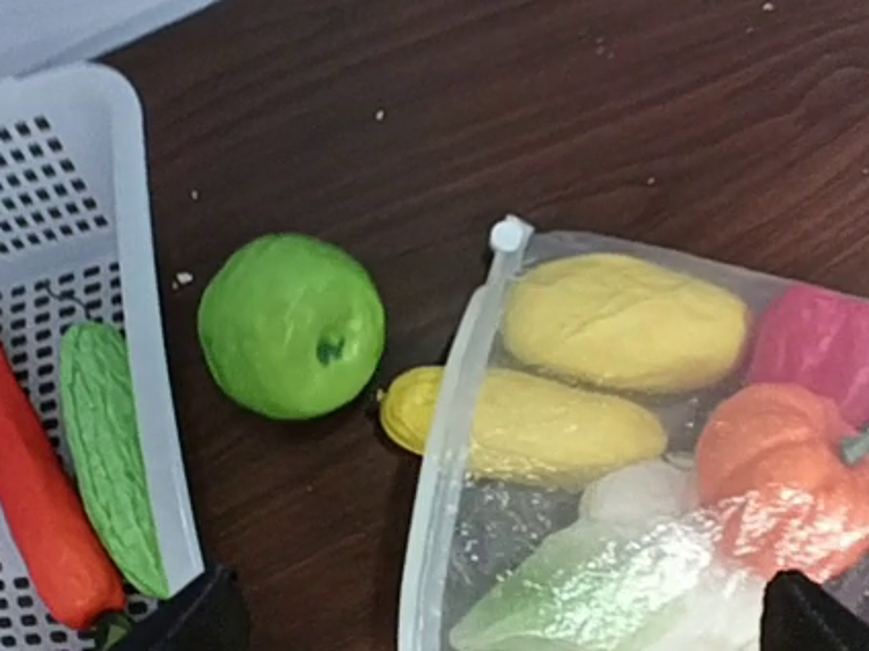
### Looking from the camera, where would a wedge on the green cucumber stop it from drifting sideways into the red pepper at <824, 344>, left or right?
a. left
b. right
b

### If a tool sweeps the green apple leftward in the camera image, does the green apple get closer to the green cucumber?
a. no
b. yes
b

### If you cut the photo vertically between the green apple and the red chili at <29, 473>, would the red chili at <29, 473> be on the left-hand piece?
a. yes
b. no
a

### Suppose the red chili at <29, 473> and the red pepper at <824, 344> switched positions. On which side of the red pepper at <824, 344> would the red chili at <29, 473> then be, left or right?
a. right
b. left
a

